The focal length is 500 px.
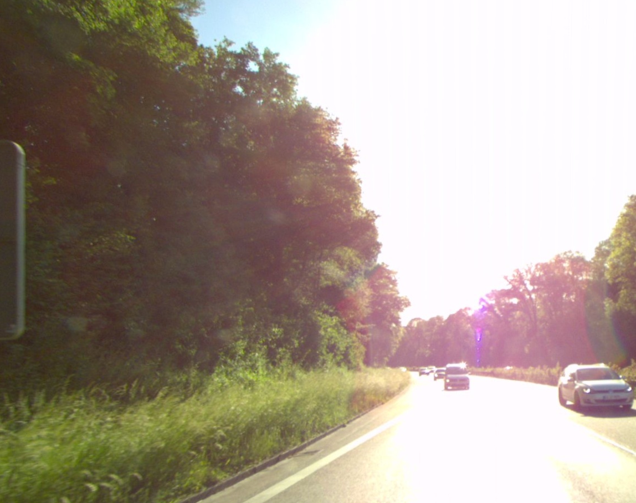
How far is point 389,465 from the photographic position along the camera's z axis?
8357 millimetres

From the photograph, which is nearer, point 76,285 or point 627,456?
point 627,456

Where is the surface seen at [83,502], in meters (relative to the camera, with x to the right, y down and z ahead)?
(-2.24, 2.50, 5.52)

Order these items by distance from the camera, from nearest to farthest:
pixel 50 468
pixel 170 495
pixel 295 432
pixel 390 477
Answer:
1. pixel 50 468
2. pixel 170 495
3. pixel 390 477
4. pixel 295 432

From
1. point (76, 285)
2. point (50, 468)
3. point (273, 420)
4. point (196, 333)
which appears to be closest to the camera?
point (50, 468)

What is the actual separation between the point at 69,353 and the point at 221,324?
21.8 feet

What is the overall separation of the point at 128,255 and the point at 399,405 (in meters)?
12.1

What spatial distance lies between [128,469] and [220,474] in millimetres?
2033

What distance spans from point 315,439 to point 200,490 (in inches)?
200

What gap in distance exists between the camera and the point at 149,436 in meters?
6.09

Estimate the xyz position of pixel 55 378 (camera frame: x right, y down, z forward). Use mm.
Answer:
(-4253, 2277, 10135)

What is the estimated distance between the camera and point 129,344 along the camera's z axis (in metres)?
13.4

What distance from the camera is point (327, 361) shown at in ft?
99.7

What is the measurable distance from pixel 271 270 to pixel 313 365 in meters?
5.41

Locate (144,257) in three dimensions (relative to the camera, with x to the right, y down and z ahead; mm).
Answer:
(-4860, 404, 17980)

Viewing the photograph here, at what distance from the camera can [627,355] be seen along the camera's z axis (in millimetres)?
57429

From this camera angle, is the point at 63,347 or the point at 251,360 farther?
the point at 251,360

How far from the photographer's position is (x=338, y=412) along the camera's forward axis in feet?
48.2

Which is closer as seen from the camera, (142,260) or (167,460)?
(167,460)

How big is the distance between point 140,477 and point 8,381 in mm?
4323

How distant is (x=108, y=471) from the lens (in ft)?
18.6

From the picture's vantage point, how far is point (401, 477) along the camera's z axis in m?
7.28

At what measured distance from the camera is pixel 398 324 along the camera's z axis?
6772 centimetres
